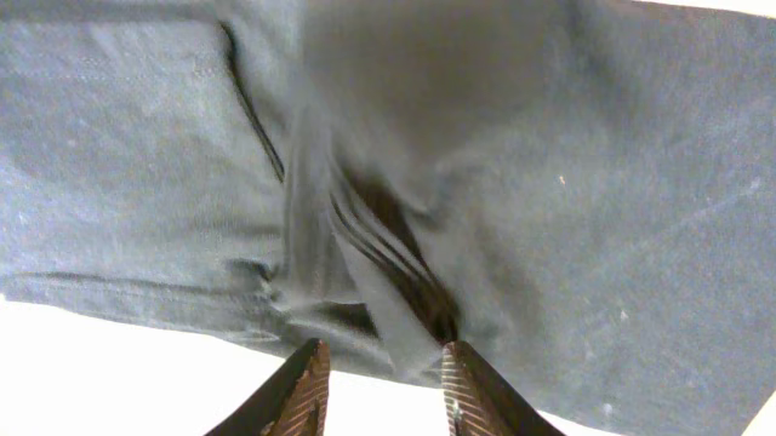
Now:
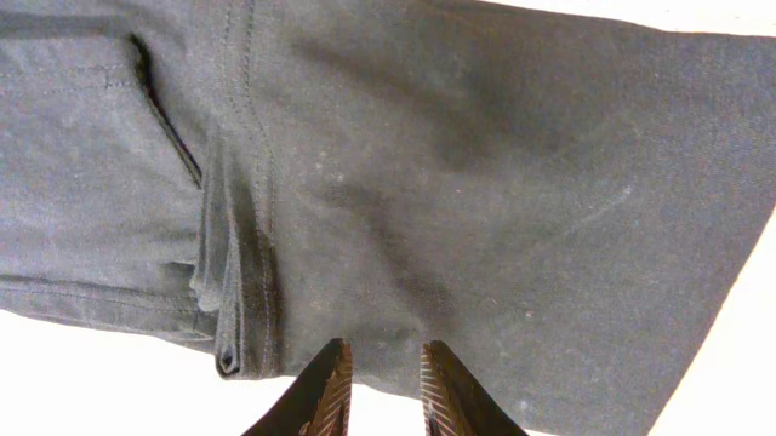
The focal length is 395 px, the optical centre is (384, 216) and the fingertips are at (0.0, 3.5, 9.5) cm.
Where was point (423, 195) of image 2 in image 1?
[522, 186]
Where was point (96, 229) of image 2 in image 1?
[165, 223]
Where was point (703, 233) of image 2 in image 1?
out of view
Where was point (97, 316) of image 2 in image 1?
[156, 315]
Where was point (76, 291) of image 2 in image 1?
[133, 289]
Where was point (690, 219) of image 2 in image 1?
out of view
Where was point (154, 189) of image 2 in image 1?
[232, 182]
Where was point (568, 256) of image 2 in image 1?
[673, 251]
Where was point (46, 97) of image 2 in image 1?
[128, 83]
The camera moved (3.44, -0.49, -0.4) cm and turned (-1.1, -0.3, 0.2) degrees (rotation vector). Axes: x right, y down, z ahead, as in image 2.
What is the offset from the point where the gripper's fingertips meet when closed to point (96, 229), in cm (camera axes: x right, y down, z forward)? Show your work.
Match in image 1: (165, 223)
Lens distortion: small
With the camera's turn undone = (165, 223) rotated by (1.1, 0.3, -0.2) degrees = (168, 216)
Parallax in x = 168 − 96 = 72 px
Pixels from centre = 168 − 384 = -216 px
Depth = (focal length × move right − pixels from centre × move ahead) ÷ parallax = (395 × 3.44 − (-216) × (-0.4)) ÷ 72 = (1358.8 − 86.4) ÷ 72 = 1272.4 ÷ 72 = 17.7 cm
Right of the camera ≈ -13.1 cm
Down from the camera ≈ 0.6 cm
Offset = (right, down, depth) − fingertips = (-13.1, 0.6, 17.7) − (0.0, 3.5, 9.5) = (-13.1, -2.9, 8.2) cm
Would the fingertips close on that exact spot? no
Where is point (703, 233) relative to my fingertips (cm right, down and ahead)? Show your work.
Match in image 1: out of view, so can't triangulate
Depth ≈ 15.0 cm
Right of the camera ≈ 12.3 cm
Down from the camera ≈ 0.6 cm
Offset = (right, down, depth) − fingertips = (12.3, 0.6, 15.0) − (0.0, 3.5, 9.5) = (12.3, -2.9, 5.5) cm
Would the fingertips close on that exact spot? no
